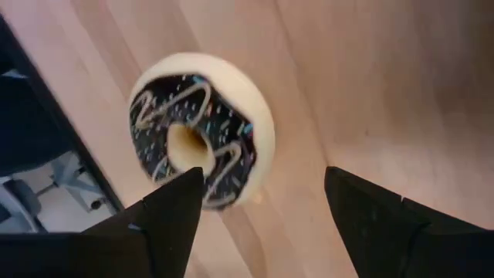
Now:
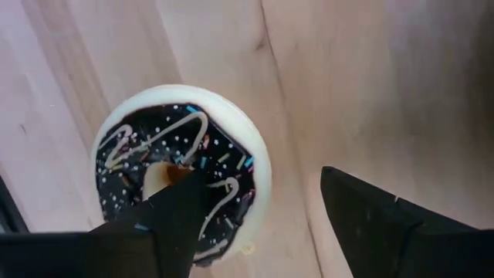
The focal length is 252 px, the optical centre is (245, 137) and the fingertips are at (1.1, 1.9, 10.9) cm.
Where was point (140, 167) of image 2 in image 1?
[162, 128]
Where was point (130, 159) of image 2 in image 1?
[153, 121]
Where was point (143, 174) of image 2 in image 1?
[166, 133]
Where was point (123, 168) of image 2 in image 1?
[149, 128]
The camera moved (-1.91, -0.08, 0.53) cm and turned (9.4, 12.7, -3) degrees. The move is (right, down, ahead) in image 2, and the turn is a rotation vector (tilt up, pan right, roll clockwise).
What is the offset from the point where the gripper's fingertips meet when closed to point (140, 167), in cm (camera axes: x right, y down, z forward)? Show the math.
Match in image 1: (162, 128)
Lens distortion: small
Without the rotation = (162, 128) rotated by (-9.4, -12.7, 3) degrees = (93, 165)
Parallax in x = 93 - 140 = -47 px
Pixels from centre = 93 - 245 = -152 px
Depth = (focal length * move right - pixels from centre * move ahead) / parallax = (252 * (-1.91) - (-152) * 0.53) / (-47) = (-481.32 - (-80.56)) / (-47) = -400.76 / (-47) = 8.5 cm
Right of the camera = (x - centre x) * depth / focal length = (140 - 245) * 8.5 / 252 = -3.5 cm
Down from the camera = (y - centre y) * depth / focal length = (167 - 137) * 8.5 / 252 = 1.0 cm
From the fingertips = (right, down, depth) - fingertips = (-3.5, 1.0, 8.5) - (1.1, 1.9, 10.9) = (-4.6, -0.9, -2.4) cm
Would closing now pinch that exact spot? maybe
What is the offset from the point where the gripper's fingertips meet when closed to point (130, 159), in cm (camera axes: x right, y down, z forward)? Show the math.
Match in image 1: (153, 121)
Lens distortion: small
Without the rotation = (153, 121) rotated by (-9.4, -12.7, 3) degrees = (83, 156)
Parallax in x = 83 - 130 = -47 px
Pixels from centre = 83 - 245 = -162 px
Depth = (focal length * move right - pixels from centre * move ahead) / parallax = (252 * (-1.91) - (-162) * 0.53) / (-47) = (-481.32 - (-85.86)) / (-47) = -395.46 / (-47) = 8.4 cm
Right of the camera = (x - centre x) * depth / focal length = (130 - 245) * 8.4 / 252 = -3.8 cm
Down from the camera = (y - centre y) * depth / focal length = (159 - 137) * 8.4 / 252 = 0.7 cm
From the fingertips = (right, down, depth) - fingertips = (-3.8, 0.7, 8.4) - (1.1, 1.9, 10.9) = (-4.9, -1.2, -2.5) cm
Would closing now pinch that exact spot? no
